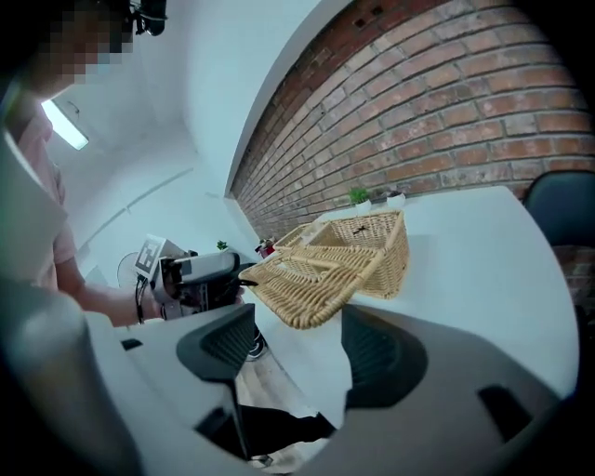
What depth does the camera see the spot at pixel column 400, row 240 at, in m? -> 0.180 m.
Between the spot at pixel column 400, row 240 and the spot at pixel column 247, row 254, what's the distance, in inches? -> 89.6 in.
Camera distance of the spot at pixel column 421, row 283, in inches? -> 6.6 in.
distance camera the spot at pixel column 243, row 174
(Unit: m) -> 1.349 m.
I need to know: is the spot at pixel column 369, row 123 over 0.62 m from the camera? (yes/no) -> No.
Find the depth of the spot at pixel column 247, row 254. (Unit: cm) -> 221.9 cm.
